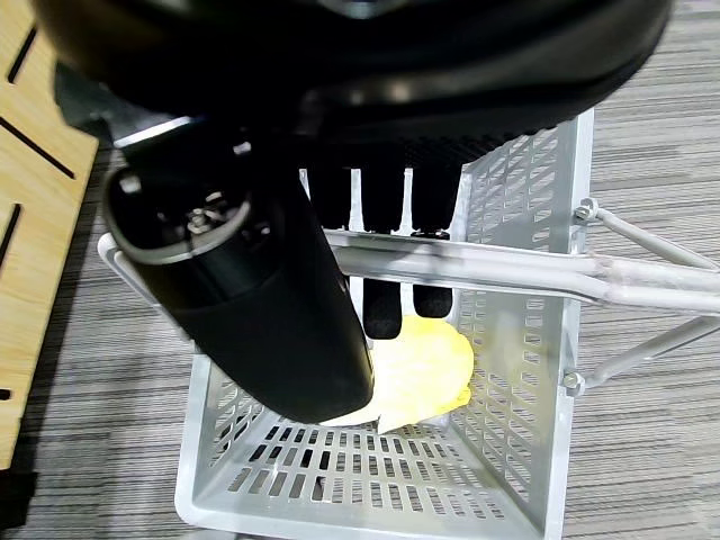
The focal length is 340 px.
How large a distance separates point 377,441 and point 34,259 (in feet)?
2.281

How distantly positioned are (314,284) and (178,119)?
38mm

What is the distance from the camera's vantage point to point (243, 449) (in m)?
0.263

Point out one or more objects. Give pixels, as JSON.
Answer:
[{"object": "white wire basket", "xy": [528, 450]}, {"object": "yellow vegetable", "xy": [421, 365]}]

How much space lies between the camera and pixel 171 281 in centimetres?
5.9

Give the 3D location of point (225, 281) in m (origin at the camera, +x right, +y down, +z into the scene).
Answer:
(-0.024, 0.000, 0.060)

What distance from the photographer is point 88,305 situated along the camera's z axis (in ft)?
2.409

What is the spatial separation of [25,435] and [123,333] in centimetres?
24.2

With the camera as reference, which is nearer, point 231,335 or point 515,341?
point 231,335

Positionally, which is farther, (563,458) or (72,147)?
(72,147)

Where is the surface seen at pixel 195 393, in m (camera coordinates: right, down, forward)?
(-0.112, 0.077, 0.234)

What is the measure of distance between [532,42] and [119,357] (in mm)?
831

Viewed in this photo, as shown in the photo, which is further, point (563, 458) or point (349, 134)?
point (563, 458)

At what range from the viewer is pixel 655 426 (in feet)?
1.802

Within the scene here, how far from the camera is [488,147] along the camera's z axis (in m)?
0.067

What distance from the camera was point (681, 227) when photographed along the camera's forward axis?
0.688 metres

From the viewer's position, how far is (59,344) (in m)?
0.701

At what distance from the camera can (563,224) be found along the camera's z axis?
0.753ft
